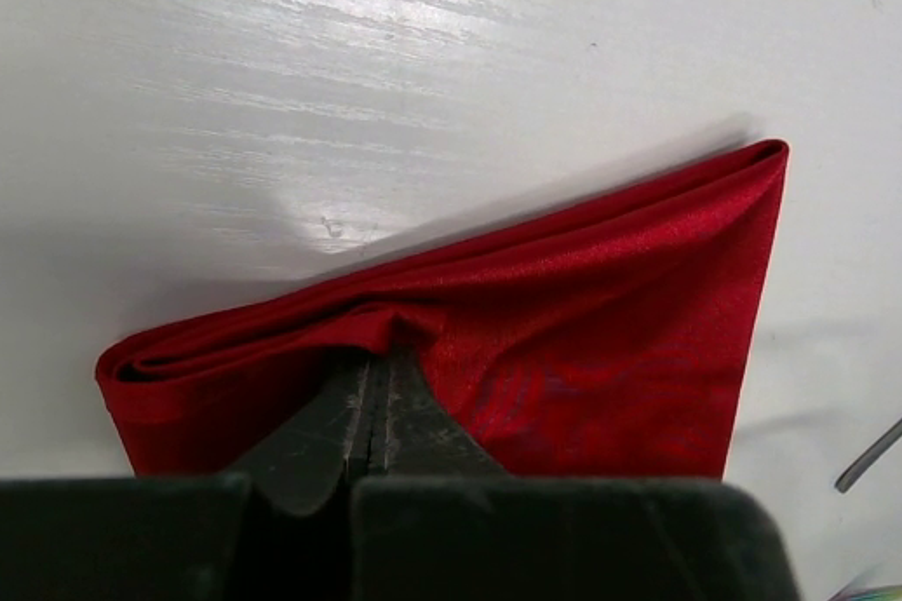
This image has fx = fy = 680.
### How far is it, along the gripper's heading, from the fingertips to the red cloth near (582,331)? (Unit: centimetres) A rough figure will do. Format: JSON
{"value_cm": 2}

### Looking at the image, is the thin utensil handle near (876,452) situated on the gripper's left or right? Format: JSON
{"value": "right"}

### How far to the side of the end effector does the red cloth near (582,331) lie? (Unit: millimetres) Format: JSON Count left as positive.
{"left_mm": -51}

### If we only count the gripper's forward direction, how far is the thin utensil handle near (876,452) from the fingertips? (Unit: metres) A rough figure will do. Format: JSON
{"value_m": 0.06}

